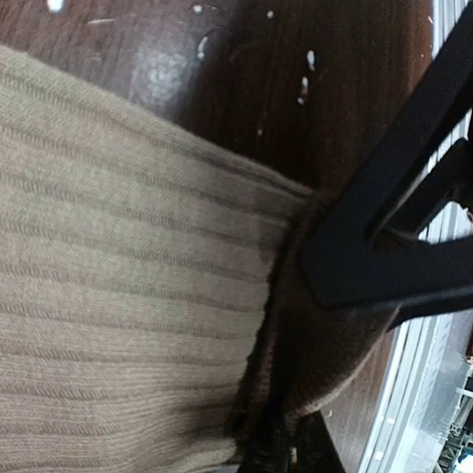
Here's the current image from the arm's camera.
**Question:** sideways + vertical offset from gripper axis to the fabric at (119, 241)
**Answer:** 29 millimetres left, 65 millimetres up.

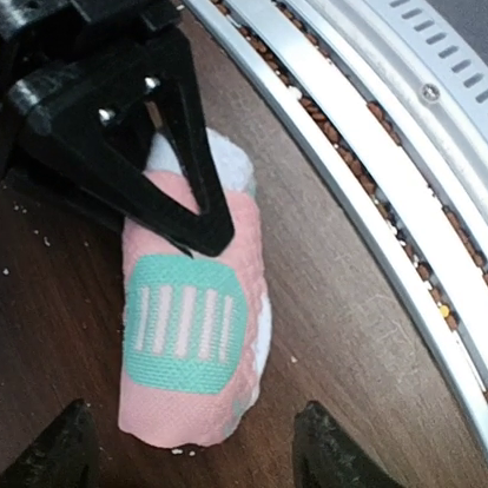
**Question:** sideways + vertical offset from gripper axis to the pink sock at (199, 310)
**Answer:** 1 millimetre right, 6 millimetres up.

